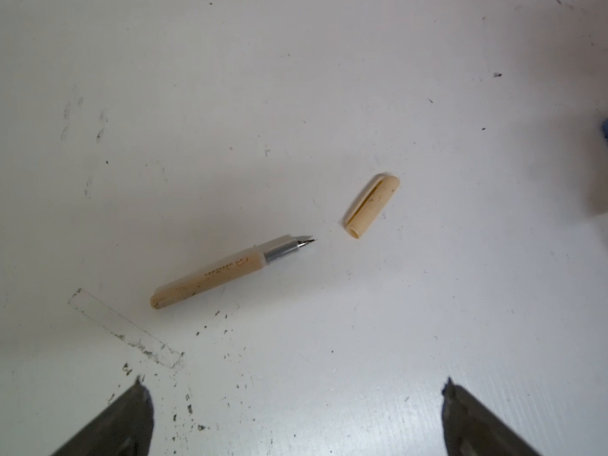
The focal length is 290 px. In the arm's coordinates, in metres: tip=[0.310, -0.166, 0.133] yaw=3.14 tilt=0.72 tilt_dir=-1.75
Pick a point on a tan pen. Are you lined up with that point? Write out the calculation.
Tan pen: at (244, 262)
Going straight down, the gripper lands at: (270, 353)
Gap right in the picture ≈ -0.020 m
Gap up in the picture ≈ 0.060 m
Picture right, in the arm's axes = (cos(yaw), sin(yaw)) = (cos(3.14), sin(3.14)) = (-1.000, 0.002)
Picture up, in the arm's axes = (-sin(yaw), cos(yaw)) = (-0.002, -1.000)
Move = gap right · picture right + gap up · picture up = -0.020 · (-1.000, 0.002) + 0.060 · (-0.002, -1.000) = (0.020, -0.060) m
Goal = tip + move = (0.310, -0.166) + (0.020, -0.060) = (0.330, -0.226) m
Length of the move = √(0.020² + (-0.060)²) = 0.063 m
Lined up (within 0.02 m)? 0.063 ≥ 0.02, so no
